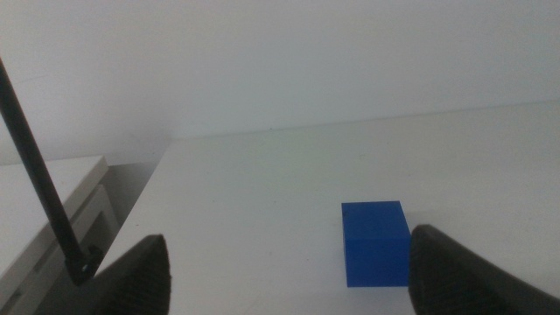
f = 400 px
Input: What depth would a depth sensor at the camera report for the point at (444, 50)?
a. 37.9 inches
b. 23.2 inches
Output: b
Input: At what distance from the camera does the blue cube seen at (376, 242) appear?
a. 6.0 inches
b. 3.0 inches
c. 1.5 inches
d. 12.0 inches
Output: d
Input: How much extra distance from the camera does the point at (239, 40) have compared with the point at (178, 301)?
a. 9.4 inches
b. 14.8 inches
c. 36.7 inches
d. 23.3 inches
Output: a
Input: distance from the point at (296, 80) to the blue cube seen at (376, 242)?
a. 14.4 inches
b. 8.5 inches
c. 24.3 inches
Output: a
